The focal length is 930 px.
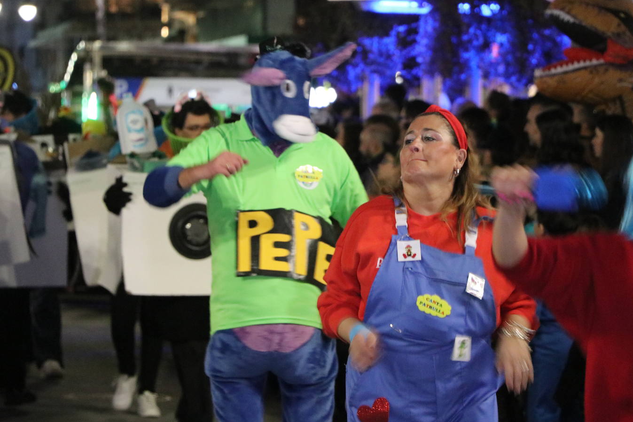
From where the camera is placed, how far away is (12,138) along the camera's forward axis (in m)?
7.11

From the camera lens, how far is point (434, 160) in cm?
336

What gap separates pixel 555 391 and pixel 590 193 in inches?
135

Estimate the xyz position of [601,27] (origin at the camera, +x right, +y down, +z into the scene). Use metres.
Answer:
(2.15, -1.39, 7.01)

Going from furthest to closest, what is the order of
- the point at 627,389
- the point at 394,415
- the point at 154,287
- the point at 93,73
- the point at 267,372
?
the point at 93,73 > the point at 154,287 > the point at 267,372 > the point at 394,415 > the point at 627,389

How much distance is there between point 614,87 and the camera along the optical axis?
6992 mm

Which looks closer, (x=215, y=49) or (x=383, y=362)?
(x=383, y=362)

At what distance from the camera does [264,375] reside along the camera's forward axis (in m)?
3.99

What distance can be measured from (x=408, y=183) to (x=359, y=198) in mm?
818

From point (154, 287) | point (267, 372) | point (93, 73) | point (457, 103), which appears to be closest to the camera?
point (267, 372)

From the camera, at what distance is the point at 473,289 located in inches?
124

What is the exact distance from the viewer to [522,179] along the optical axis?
7.51ft

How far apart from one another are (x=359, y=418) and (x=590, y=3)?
4.93 metres

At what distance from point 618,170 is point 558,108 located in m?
1.25

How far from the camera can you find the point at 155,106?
25.3 feet

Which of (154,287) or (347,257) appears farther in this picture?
(154,287)

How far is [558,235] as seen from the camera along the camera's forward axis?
201 inches

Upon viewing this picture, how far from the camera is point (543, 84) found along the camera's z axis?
733cm

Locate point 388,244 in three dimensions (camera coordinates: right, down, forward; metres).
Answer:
(0.25, 0.12, 3.23)

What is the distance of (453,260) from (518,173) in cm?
91

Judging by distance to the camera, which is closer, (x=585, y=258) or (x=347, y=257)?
(x=585, y=258)

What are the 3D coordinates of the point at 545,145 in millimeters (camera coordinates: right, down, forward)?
(1460, -417, 5897)

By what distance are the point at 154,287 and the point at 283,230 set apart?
1.82 meters
